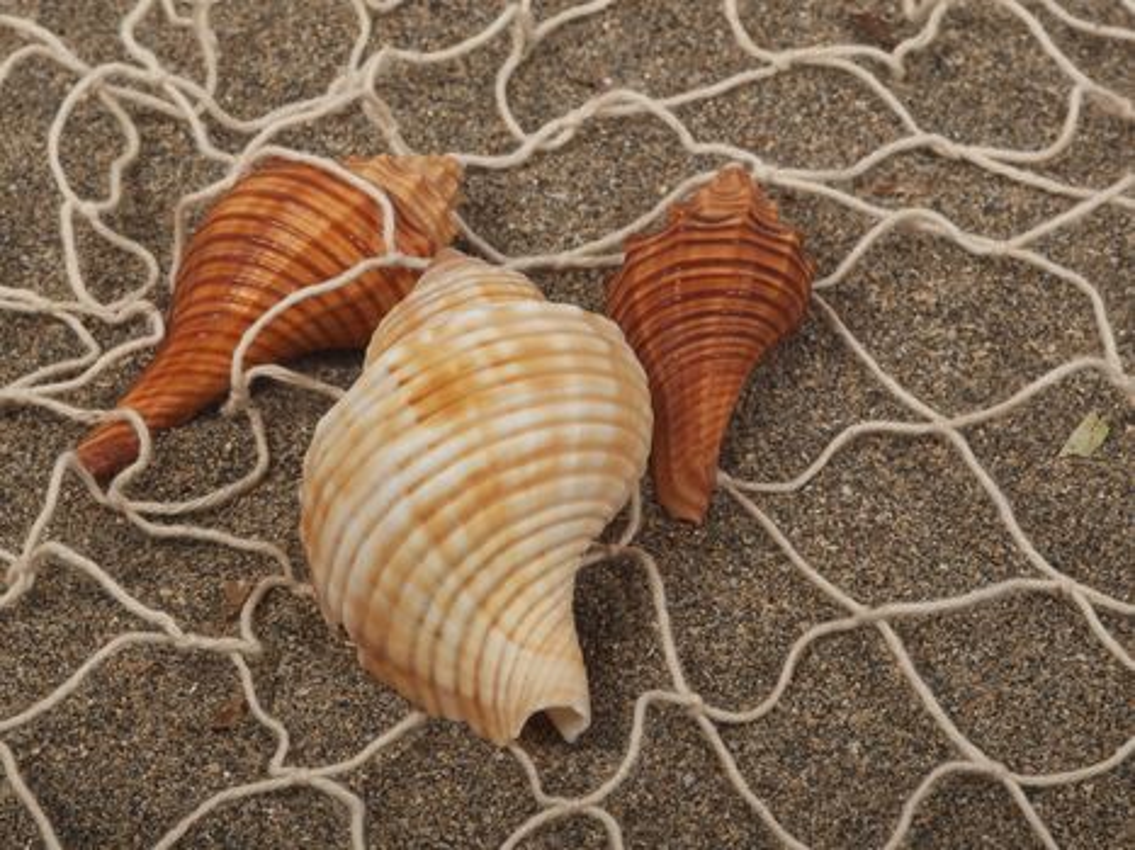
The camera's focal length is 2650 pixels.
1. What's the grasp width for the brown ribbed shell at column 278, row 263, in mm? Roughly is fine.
42 millimetres
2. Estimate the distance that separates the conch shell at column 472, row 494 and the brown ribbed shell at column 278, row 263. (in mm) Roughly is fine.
84 millimetres
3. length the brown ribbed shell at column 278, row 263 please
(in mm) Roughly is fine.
107 millimetres
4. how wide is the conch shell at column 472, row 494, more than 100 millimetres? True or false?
false
